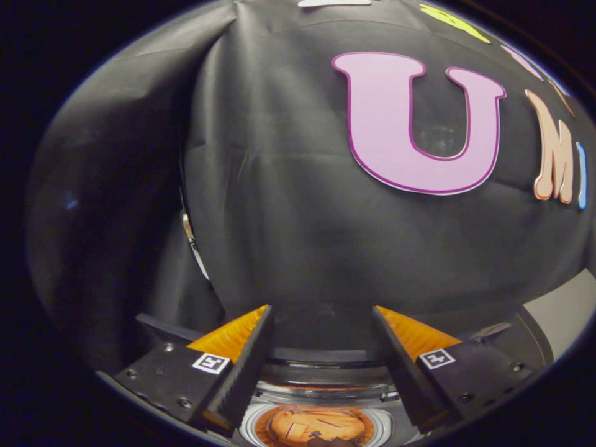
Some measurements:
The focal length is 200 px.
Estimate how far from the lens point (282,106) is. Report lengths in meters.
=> 0.279 meters
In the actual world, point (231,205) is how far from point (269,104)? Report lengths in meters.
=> 0.197 meters
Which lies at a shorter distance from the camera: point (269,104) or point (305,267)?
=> Point (269,104)
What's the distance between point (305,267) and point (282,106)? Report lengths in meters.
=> 0.324 meters
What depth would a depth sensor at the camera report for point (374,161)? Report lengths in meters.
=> 0.287 meters
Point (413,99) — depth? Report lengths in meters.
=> 0.219 meters
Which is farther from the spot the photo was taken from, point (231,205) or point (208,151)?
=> Point (231,205)
